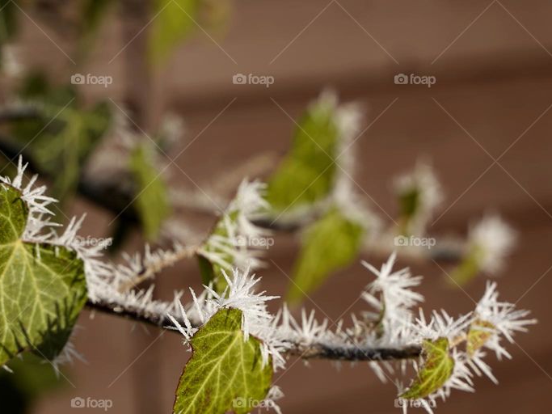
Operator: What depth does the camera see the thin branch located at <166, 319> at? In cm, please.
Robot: 23 centimetres.
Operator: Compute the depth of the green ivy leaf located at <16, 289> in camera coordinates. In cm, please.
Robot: 23 centimetres.
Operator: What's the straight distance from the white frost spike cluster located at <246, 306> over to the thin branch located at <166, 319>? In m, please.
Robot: 0.02 metres.
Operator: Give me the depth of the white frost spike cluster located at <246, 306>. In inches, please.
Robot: 9 inches.
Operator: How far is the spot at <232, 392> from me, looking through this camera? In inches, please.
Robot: 9 inches.
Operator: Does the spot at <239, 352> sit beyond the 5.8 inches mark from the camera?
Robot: Yes.
